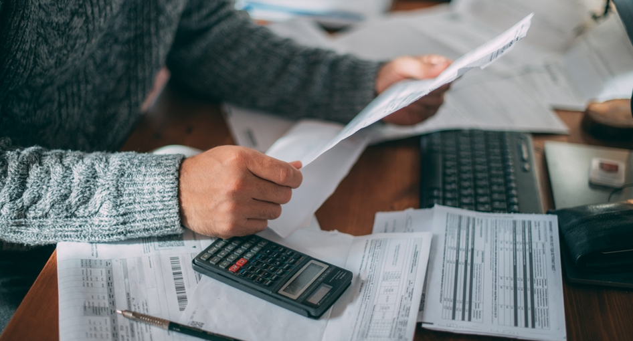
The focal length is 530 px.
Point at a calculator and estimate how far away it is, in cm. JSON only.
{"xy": [274, 273], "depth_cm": 49.7}
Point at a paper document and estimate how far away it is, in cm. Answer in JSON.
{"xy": [422, 87], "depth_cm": 56.8}
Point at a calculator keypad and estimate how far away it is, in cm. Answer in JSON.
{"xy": [252, 259], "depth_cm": 51.0}
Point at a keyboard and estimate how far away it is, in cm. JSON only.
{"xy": [480, 171], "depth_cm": 62.9}
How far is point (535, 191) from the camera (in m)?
0.599
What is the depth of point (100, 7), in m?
0.607
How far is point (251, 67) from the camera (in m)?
0.758
